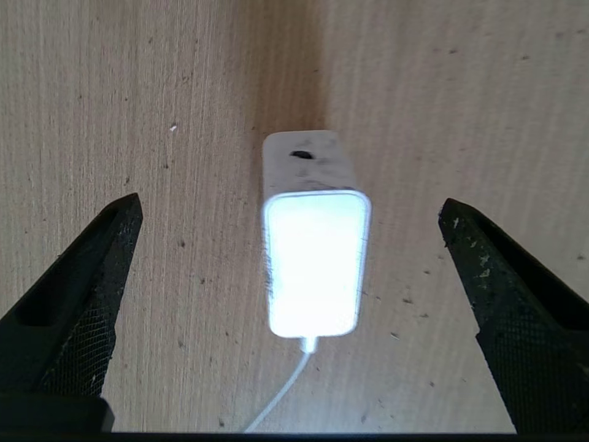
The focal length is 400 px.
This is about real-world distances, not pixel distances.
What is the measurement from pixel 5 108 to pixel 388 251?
165 millimetres

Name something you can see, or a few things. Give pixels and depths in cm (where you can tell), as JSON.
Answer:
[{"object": "desk", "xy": [448, 93], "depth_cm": 16.1}, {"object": "adapter", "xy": [316, 264], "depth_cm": 10.3}, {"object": "thin white cord", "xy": [281, 392]}]

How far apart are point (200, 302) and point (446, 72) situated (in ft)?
0.448

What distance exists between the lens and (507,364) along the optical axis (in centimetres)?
8.7

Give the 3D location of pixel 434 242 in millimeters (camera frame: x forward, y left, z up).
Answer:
(176, -59, -9)

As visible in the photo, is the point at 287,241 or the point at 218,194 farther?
the point at 218,194

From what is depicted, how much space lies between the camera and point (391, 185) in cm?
16.8

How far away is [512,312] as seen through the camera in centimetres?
8.6

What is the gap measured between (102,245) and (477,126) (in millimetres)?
146

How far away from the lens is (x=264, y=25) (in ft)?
0.486

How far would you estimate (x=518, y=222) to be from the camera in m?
0.176

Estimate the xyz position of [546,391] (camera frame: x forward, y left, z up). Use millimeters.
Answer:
(75, -45, -31)

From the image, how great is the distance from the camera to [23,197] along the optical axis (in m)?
0.155

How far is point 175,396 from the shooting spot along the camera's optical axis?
183 millimetres

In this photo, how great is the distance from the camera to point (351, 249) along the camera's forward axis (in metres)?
0.102

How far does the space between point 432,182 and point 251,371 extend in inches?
4.54

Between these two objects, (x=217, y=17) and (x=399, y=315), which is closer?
(x=217, y=17)

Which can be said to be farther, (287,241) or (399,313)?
(399,313)
